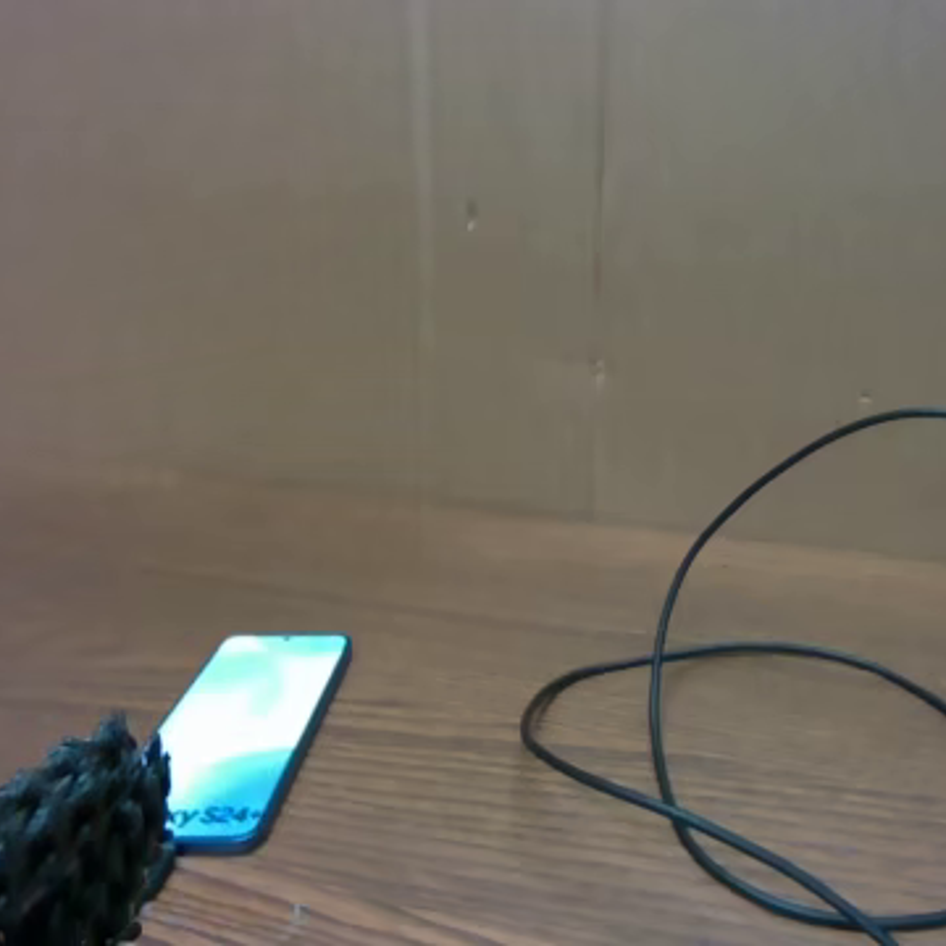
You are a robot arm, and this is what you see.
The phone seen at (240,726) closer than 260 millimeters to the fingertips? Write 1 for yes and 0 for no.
0
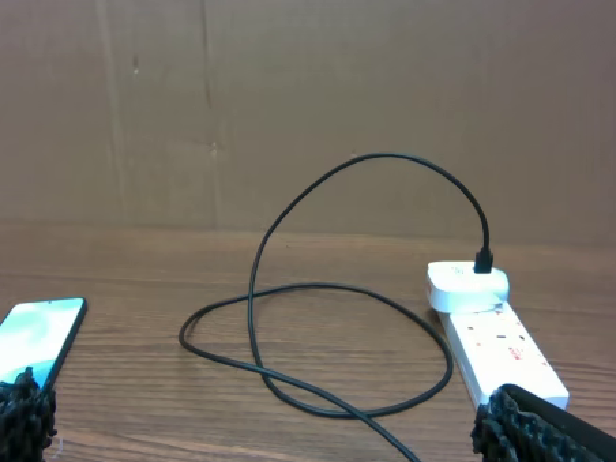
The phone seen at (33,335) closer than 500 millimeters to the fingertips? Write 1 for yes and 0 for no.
1
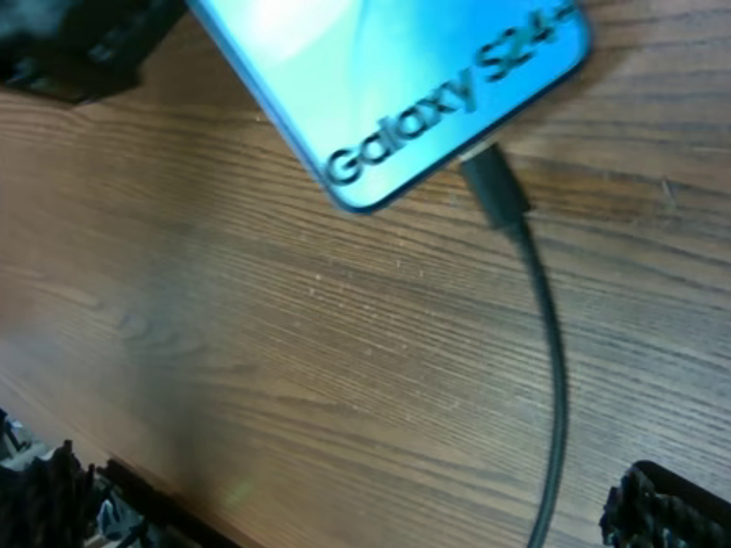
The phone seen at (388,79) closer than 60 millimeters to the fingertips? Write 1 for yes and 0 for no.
0
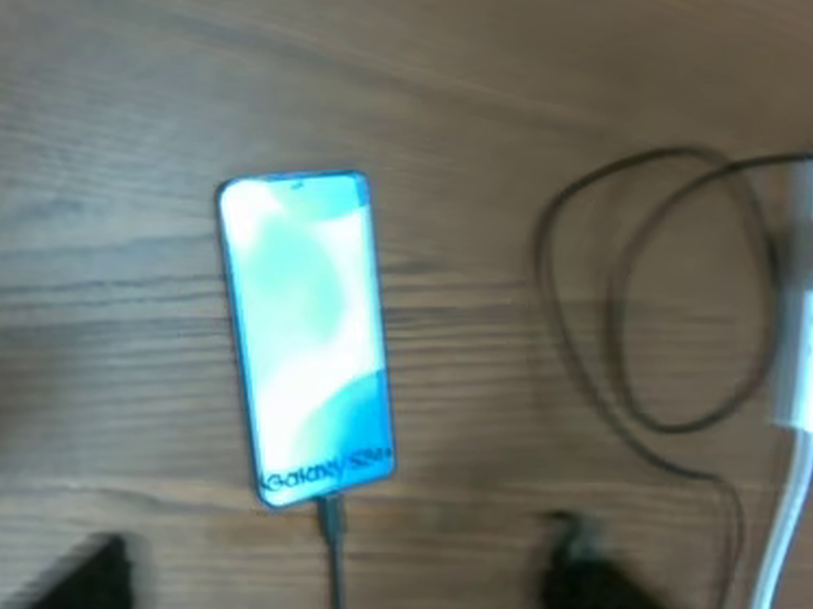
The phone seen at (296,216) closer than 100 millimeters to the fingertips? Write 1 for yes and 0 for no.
0
